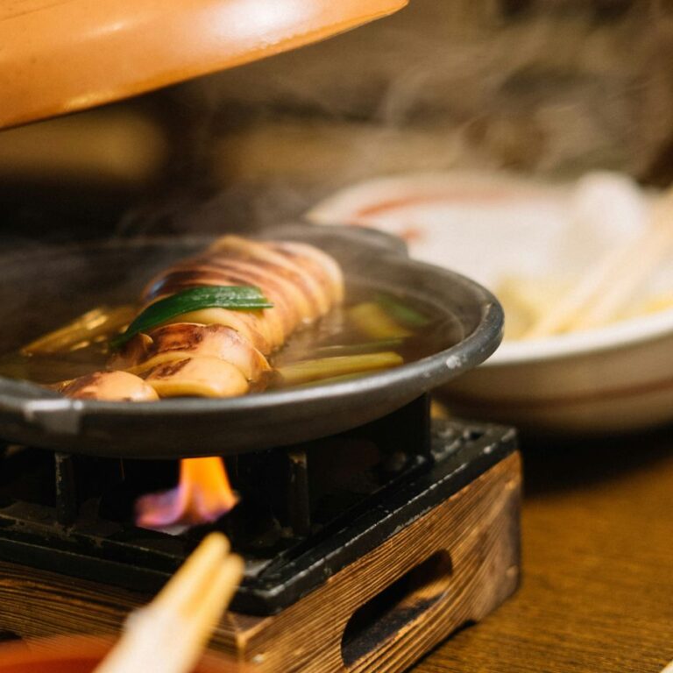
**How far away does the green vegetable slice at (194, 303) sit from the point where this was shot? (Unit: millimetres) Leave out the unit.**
430

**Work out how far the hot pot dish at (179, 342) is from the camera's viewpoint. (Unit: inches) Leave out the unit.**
16.4

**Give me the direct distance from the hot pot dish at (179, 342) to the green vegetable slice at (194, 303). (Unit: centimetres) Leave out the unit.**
1.8

